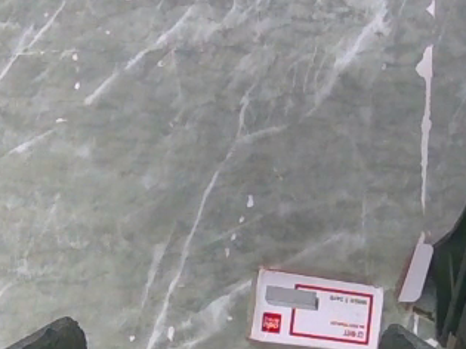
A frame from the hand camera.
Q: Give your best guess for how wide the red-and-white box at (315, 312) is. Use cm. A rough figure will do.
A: About 4 cm across.
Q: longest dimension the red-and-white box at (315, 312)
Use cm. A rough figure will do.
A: Around 7 cm long.
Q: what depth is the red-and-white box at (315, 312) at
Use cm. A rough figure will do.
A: I'd estimate 33 cm.
